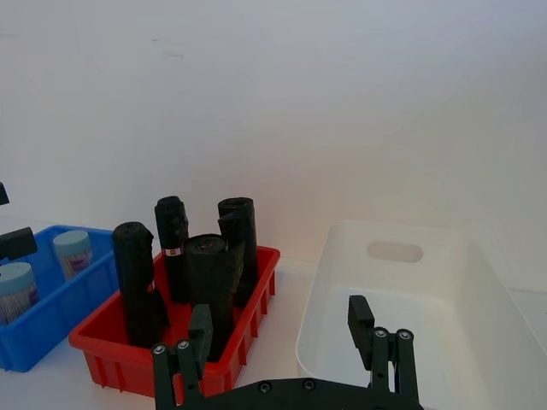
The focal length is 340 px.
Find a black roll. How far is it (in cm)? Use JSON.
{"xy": [145, 312], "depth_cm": 39.5}
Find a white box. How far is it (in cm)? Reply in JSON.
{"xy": [428, 282], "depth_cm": 49.0}
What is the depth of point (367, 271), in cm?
51.5
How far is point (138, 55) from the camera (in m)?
0.564
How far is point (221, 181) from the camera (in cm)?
61.0
